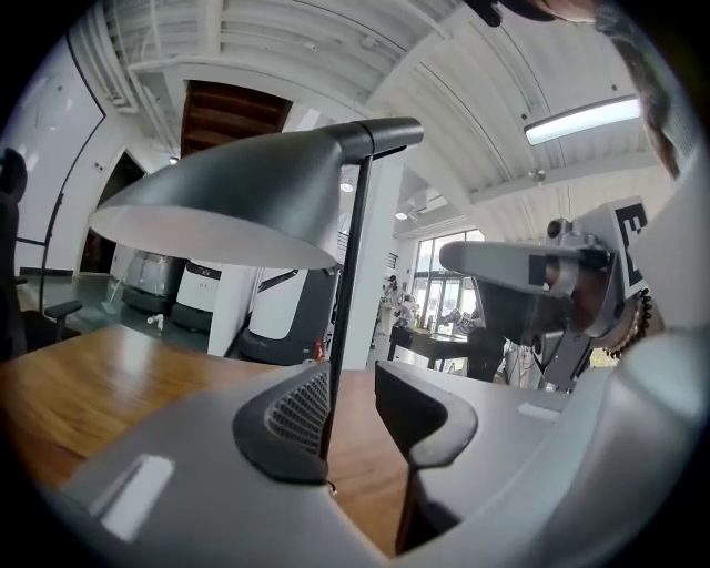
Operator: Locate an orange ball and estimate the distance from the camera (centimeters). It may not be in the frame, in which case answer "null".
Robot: null
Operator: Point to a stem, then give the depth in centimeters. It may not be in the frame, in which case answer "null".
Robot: [343, 298], 13.8 centimetres
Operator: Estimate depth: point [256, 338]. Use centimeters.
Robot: 126.8 centimetres
